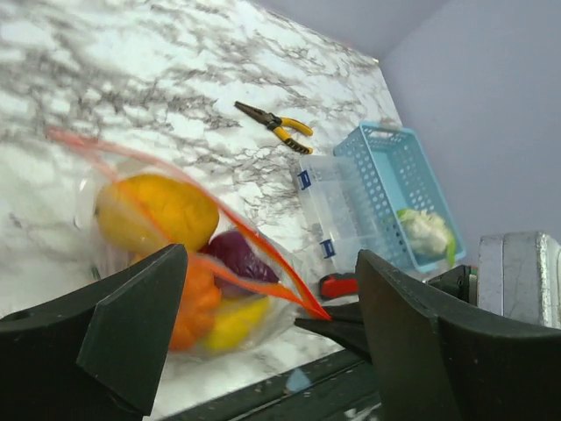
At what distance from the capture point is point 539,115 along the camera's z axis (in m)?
0.736

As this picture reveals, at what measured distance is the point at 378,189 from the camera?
2.017ft

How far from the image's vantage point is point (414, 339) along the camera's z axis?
8.1 cm

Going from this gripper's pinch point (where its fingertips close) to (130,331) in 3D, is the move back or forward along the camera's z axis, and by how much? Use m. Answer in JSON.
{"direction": "back", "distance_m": 0.053}

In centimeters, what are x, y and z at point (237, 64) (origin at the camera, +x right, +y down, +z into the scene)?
(-8.1, -27.2, 61.8)

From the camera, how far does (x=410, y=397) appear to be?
0.083m

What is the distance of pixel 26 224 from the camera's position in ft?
1.096

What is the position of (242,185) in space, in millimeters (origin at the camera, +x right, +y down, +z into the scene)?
(-61, -44, 519)

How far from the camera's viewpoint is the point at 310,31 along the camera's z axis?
83.4 centimetres

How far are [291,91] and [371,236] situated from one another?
327mm

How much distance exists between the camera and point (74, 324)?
0.071 meters

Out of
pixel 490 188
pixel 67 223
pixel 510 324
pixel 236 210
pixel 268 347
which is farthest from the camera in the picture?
pixel 490 188

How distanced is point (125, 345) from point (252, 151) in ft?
1.595

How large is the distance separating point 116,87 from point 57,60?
0.225 feet

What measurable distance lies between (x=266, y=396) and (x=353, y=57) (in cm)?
84.4

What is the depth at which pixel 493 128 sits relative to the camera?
0.803 meters

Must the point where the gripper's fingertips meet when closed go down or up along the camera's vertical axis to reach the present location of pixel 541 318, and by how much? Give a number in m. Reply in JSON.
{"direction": "down", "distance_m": 0.019}

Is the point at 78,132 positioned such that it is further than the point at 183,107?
No

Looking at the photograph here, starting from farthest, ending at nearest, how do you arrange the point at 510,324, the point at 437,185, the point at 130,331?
1. the point at 437,185
2. the point at 130,331
3. the point at 510,324

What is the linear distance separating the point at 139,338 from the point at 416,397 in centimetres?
7.8

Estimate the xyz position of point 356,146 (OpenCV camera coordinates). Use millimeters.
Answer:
(137, -127, 642)

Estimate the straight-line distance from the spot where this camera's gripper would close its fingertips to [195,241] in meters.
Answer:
0.126

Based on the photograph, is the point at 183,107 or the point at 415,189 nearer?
the point at 183,107

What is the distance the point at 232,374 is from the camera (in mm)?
402

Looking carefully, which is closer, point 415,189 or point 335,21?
point 415,189

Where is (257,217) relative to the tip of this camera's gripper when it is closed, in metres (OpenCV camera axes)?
(-0.032, -0.015, 0.365)

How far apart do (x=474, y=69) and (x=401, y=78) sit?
203 mm
